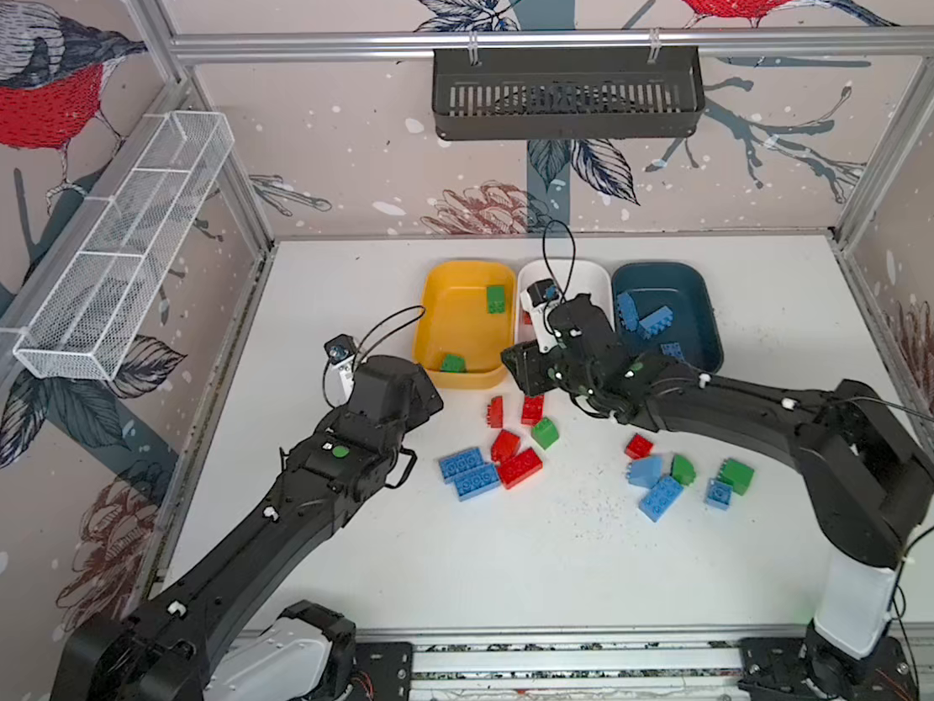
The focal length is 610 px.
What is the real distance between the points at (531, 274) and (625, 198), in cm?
27.5
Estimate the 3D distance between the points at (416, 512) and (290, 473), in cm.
35.3
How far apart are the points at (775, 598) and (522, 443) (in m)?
0.400
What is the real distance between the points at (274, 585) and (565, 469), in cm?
49.8
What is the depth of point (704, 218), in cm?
125.6
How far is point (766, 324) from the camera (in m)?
1.090
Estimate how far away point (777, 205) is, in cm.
122.9
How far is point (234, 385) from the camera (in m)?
1.040
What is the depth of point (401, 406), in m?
0.659
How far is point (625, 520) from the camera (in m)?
0.871
